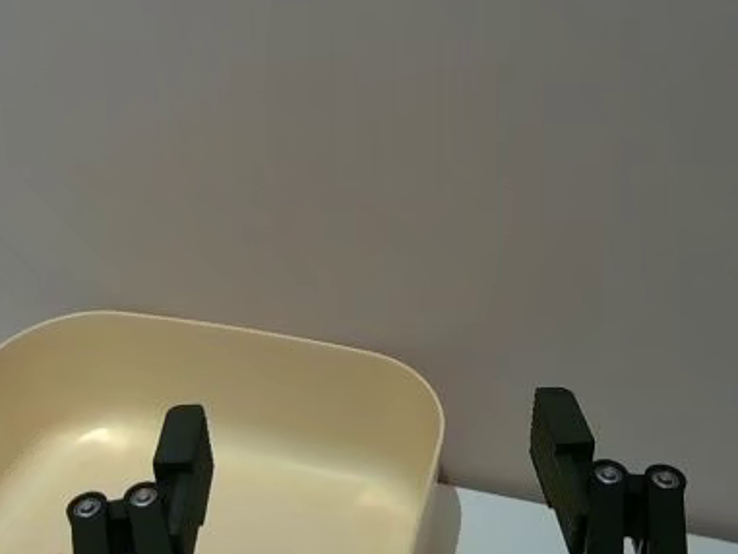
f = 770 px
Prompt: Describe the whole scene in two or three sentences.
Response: A pale yellow container with rounded corners sits on a white surface in front of a plain grey wall. Two black gripper fingers reach up from the bottom of the view, one in front of the container and the other to its right.

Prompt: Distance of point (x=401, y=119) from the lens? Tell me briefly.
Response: Roughly 29.8 cm.

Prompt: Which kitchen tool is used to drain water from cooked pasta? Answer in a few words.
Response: A colander or strainer

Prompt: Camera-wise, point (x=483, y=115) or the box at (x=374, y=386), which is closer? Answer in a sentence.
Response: Point (x=483, y=115) sits closer.

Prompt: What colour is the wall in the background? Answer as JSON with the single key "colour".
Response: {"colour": "grey"}

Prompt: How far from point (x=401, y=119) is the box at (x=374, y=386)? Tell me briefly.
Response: About 14.3 cm, straight-line.

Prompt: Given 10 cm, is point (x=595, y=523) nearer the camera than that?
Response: no

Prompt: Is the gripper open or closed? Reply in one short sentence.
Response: The gripper is open.

